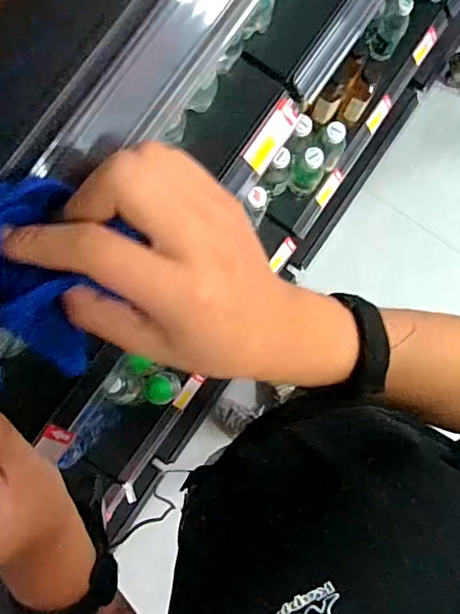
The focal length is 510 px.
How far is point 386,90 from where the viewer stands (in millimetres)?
1220

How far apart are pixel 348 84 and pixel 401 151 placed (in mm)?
754

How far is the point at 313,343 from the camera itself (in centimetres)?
29.1

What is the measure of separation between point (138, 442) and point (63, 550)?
850 mm

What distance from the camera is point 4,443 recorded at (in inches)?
10.36

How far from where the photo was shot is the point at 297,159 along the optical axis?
1.114m

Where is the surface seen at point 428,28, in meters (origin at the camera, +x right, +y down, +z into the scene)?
(0.484, -0.676, 1.236)

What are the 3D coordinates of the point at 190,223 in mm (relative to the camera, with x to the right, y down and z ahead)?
(-17, -35, 211)

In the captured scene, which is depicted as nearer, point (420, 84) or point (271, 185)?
point (271, 185)

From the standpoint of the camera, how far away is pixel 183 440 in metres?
1.425

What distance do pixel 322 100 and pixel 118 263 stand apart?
102.0cm

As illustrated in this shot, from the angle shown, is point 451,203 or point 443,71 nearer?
point 443,71

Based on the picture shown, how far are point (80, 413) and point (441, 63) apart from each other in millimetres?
1504

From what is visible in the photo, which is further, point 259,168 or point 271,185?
point 271,185

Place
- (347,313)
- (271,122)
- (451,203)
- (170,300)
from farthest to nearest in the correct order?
(451,203), (271,122), (347,313), (170,300)

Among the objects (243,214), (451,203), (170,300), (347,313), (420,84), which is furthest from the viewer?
(451,203)

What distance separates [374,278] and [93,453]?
108.0 cm

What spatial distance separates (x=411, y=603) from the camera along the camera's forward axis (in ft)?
1.327

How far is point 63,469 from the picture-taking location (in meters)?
1.006

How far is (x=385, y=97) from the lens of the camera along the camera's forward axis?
48.24 inches

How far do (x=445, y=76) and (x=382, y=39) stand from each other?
1.681 feet

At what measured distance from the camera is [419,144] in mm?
1701

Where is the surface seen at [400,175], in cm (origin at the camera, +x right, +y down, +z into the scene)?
(59.3, -45.8, 176.7)
